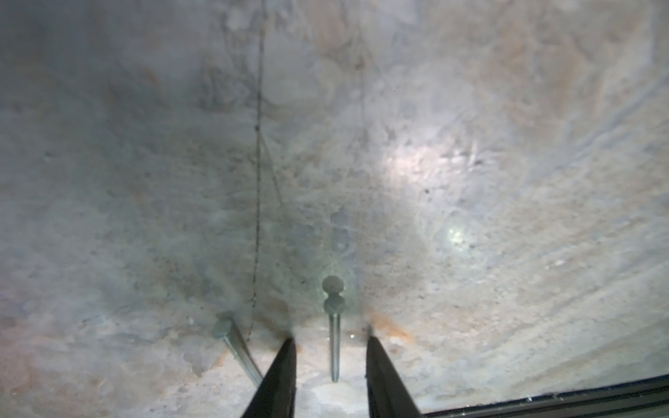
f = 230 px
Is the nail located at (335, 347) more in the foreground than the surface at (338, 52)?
No.
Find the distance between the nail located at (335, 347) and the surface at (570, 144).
About 9.7 centimetres, straight-line.
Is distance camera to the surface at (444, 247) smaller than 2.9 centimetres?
No.
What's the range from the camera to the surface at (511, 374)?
Maybe 12.6 centimetres.
